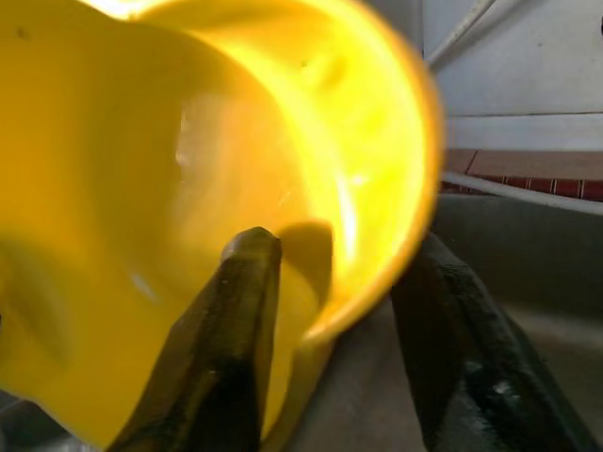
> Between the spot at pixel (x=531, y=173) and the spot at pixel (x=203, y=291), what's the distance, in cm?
36.8 cm
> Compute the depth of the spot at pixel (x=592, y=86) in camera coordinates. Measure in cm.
33.6 cm
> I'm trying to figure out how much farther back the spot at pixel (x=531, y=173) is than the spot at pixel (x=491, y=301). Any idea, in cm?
28.3 cm
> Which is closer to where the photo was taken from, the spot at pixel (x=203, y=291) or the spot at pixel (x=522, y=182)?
the spot at pixel (x=203, y=291)
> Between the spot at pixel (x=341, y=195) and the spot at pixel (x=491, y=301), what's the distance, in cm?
3.7 cm
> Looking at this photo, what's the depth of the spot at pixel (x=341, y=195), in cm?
8.6 cm
